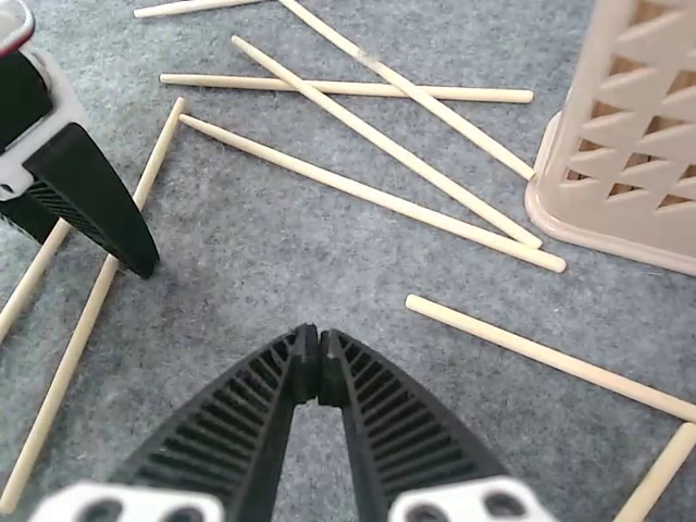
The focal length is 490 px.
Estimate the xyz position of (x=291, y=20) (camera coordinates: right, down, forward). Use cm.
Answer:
(-3.9, -13.9, 28.3)

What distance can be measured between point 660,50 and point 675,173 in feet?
0.147

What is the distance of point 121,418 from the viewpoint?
0.182 meters

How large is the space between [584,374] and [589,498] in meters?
0.038

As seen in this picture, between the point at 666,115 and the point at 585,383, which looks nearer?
the point at 666,115

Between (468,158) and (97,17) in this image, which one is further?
(97,17)

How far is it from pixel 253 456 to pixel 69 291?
168mm

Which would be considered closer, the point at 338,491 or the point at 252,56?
the point at 338,491

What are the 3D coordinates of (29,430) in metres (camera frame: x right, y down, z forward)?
(-0.123, 0.063, 0.183)

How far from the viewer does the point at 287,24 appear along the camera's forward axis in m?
0.282

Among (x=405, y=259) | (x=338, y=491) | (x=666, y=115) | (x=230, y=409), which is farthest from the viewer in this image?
(x=405, y=259)

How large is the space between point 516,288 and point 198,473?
14.0 cm

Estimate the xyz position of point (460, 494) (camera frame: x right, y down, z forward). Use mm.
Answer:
(15, 34, 72)

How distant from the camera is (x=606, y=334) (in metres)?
0.175

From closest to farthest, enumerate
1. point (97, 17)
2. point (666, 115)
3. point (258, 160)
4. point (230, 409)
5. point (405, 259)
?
point (230, 409) → point (666, 115) → point (405, 259) → point (258, 160) → point (97, 17)

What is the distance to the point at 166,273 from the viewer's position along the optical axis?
21.0cm

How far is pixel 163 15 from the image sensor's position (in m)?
0.300

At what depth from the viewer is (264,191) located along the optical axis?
0.225 metres

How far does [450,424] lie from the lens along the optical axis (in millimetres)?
91

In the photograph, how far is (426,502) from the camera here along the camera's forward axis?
0.230 ft

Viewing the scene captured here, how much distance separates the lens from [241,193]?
226 mm

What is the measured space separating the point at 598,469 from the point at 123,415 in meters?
0.165

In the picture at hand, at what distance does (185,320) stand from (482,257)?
0.122 meters
